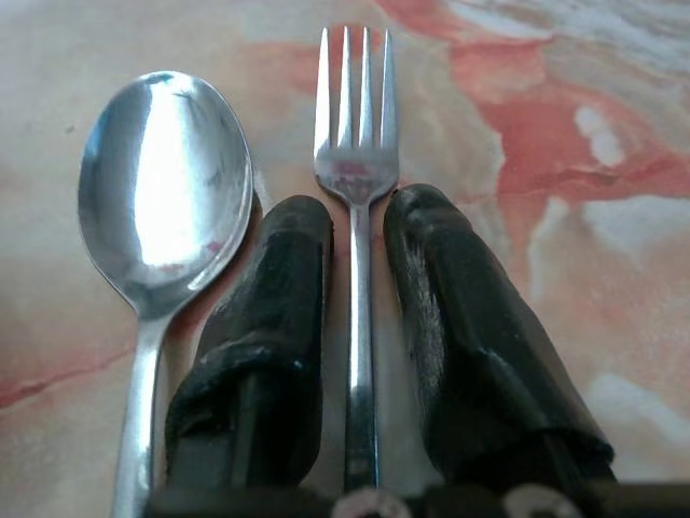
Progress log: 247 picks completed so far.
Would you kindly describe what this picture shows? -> A shiny metal spoon lies to the left of a metal fork, with the two black fingers of a gripper on either side of the fork's handle.
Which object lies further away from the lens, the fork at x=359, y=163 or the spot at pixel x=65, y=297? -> That's the fork at x=359, y=163.
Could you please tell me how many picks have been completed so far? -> 247 picks.
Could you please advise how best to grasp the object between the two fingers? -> Grip it gently by the handle.
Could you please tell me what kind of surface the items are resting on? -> They are resting on a smooth surface with a marbled pattern of pale and reddish tones.
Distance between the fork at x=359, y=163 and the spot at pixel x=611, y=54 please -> Approximately 11 centimeters.
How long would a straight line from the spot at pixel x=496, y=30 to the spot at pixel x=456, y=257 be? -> That's roughly 12 centimeters.
